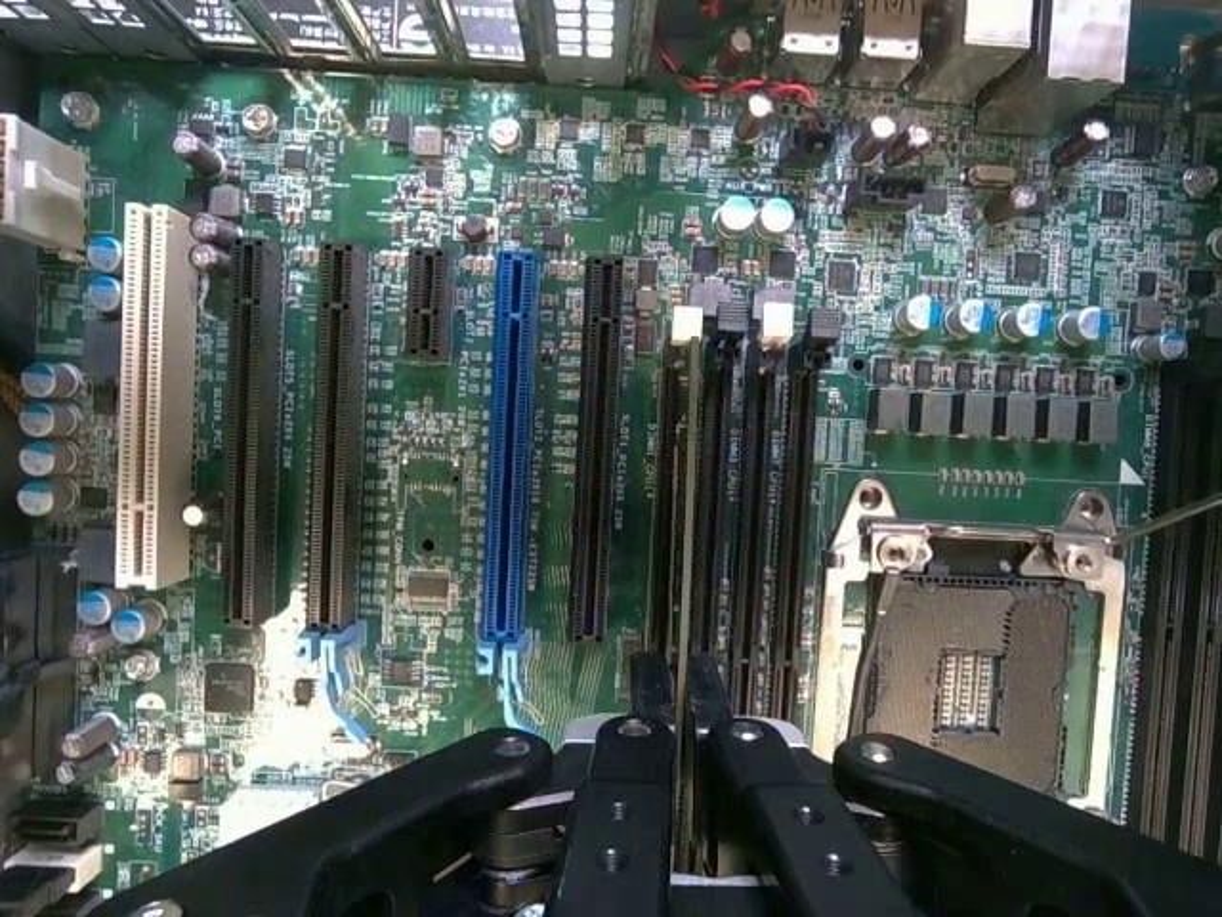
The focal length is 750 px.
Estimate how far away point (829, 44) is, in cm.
16.4
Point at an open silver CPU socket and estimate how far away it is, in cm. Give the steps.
Position in the image: (974, 660)
Endpoints: (818, 625), (1122, 652)
Size in the image = √((1122 - 818)² + (652 - 625)²) = 305 px
Actual size ≈ 7.9 cm
Depth = focal length × actual size / size in the image = 750 × 7.9 / 305 = 19.4 cm
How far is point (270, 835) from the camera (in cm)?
8.1
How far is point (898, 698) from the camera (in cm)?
18.5
